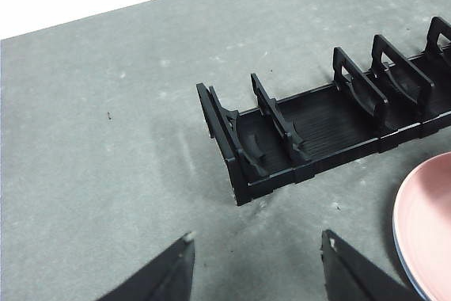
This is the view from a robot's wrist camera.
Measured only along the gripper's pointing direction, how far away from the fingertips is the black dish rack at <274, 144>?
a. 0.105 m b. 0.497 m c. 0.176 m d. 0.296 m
d.
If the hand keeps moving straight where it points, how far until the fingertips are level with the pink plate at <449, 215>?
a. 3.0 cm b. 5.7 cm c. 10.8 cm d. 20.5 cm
d.
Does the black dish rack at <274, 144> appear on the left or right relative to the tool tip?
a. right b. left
a.
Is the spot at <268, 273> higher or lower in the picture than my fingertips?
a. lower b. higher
a.
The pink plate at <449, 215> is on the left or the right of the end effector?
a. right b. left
a.
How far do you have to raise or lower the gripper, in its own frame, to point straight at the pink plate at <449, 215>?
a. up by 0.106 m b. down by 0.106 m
b.
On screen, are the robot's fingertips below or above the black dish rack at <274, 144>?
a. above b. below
b.
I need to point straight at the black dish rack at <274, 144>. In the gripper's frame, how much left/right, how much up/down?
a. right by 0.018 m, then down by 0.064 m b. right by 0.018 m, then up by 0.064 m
a.
